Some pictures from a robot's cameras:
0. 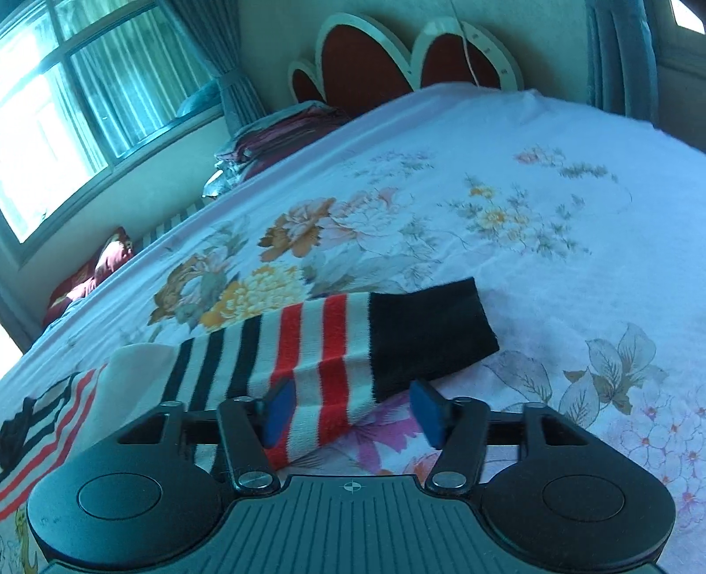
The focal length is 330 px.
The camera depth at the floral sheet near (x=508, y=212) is 269 mm.
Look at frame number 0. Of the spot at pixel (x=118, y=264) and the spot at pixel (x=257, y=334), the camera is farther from the spot at pixel (x=118, y=264).
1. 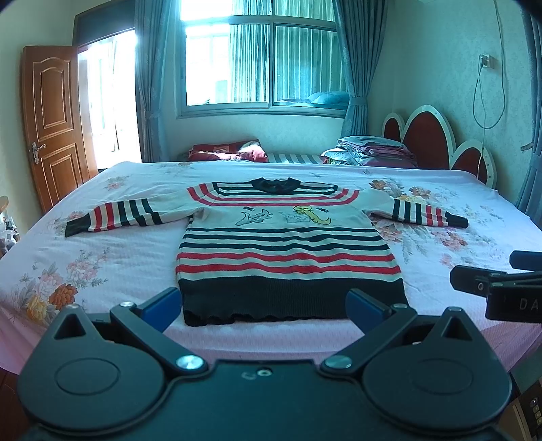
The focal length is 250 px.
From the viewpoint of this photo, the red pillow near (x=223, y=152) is 2003 mm away.
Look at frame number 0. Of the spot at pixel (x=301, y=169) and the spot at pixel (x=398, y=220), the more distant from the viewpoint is the spot at pixel (x=301, y=169).
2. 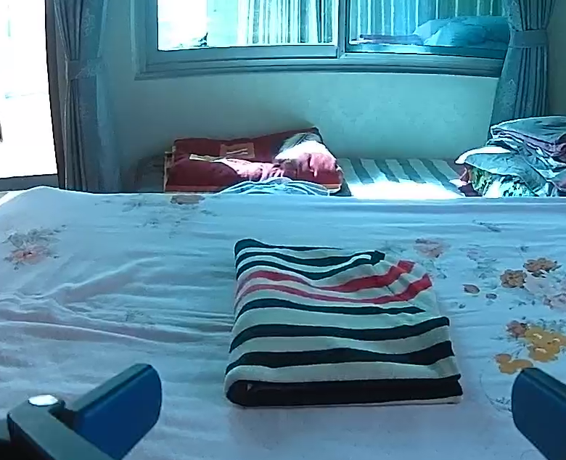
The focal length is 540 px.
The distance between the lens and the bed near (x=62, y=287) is 660 mm.
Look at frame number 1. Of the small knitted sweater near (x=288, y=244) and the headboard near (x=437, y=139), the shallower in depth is the small knitted sweater.
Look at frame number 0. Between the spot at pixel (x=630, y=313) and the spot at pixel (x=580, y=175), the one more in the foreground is the spot at pixel (x=630, y=313).
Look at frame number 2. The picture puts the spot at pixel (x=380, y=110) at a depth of 2297 mm.
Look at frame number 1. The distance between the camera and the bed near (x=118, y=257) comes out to 452 mm.
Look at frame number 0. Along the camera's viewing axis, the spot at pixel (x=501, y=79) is 640 mm out.
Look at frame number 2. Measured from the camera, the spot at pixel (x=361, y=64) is 2239 mm away.
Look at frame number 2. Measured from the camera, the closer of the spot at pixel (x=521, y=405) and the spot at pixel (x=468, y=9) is the spot at pixel (x=521, y=405).
